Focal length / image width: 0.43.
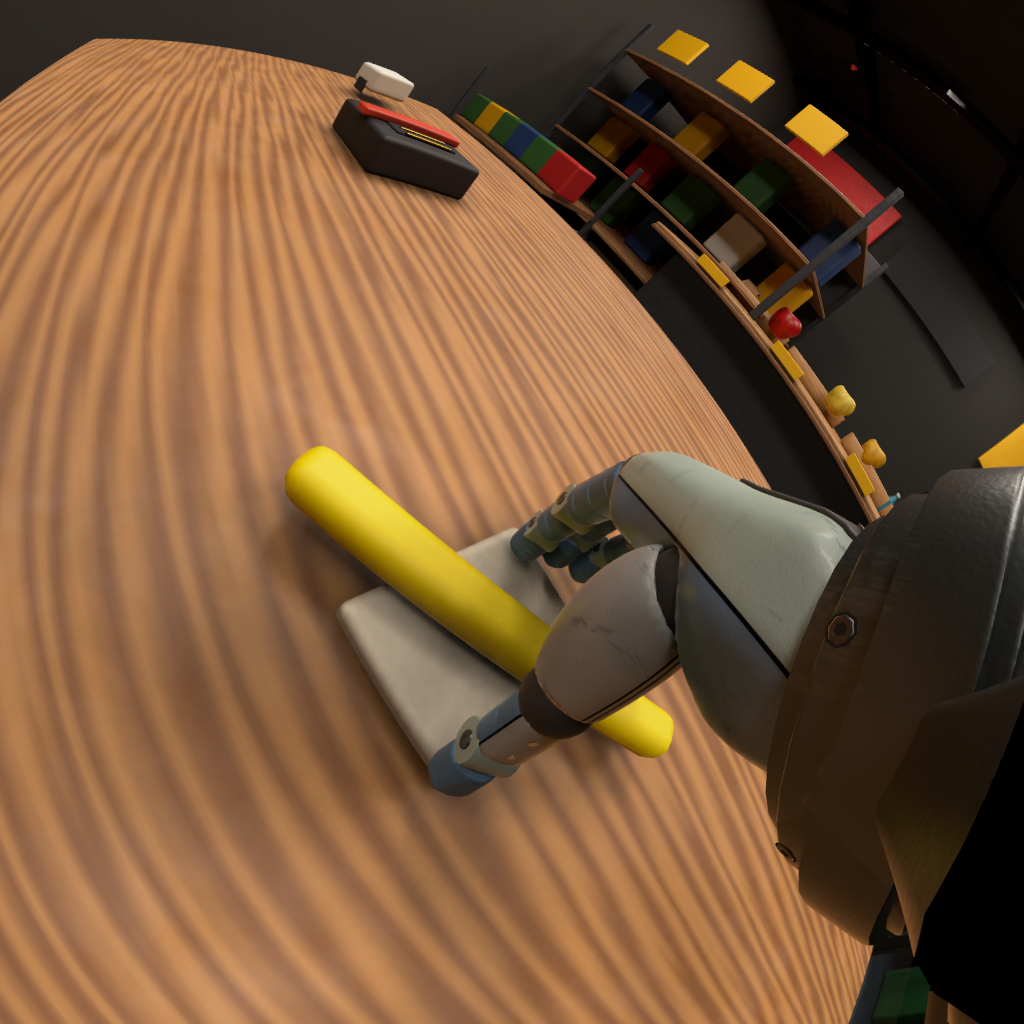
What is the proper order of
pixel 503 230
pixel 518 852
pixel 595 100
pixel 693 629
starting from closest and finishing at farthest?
pixel 693 629
pixel 518 852
pixel 503 230
pixel 595 100

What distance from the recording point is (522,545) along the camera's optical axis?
174 millimetres

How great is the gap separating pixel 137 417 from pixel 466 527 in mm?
143

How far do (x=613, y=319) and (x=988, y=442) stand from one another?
6.235 m

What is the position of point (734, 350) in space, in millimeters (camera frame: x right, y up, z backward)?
(1419, 1030, -2462)

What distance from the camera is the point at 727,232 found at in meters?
2.774

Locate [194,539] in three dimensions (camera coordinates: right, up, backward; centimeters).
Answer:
(-10.2, -0.9, -11.7)

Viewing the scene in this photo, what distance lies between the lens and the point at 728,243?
110.21 inches

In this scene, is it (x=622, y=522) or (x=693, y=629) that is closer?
(x=693, y=629)

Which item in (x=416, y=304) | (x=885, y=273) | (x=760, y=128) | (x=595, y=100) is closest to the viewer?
(x=416, y=304)

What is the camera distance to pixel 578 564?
7.28 inches

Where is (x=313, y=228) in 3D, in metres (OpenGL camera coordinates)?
(-0.133, 0.191, -0.236)

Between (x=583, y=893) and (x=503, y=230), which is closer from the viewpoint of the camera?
(x=583, y=893)

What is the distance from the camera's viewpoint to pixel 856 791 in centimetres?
2.5

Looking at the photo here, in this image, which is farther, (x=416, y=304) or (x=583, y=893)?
(x=416, y=304)

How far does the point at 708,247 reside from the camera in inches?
114.92

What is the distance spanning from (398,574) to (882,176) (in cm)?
710.5

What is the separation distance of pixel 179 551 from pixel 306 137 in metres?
0.464

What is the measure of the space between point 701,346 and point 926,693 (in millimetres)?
3060

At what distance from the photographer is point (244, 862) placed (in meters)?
0.079

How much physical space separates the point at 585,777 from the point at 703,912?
0.394ft

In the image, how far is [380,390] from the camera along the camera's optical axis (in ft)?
0.658

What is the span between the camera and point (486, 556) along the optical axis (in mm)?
173
